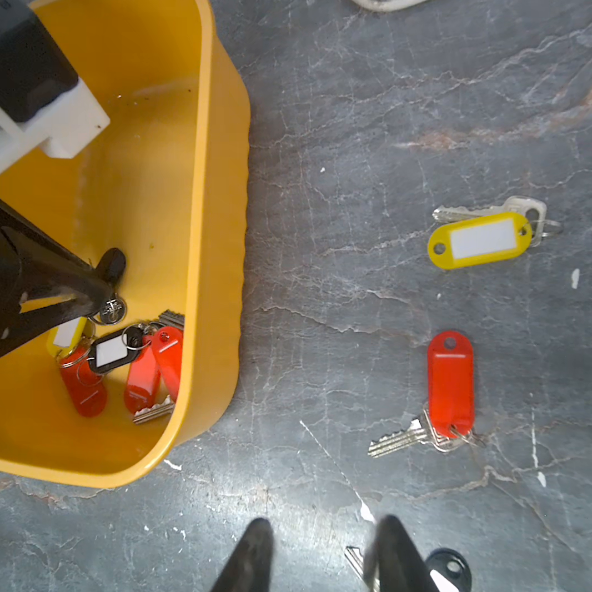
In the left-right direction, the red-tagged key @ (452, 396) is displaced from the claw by 62 mm right.
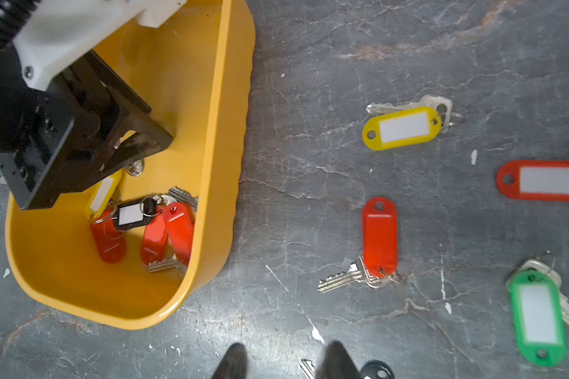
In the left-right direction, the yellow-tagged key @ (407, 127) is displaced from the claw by 79 mm right.
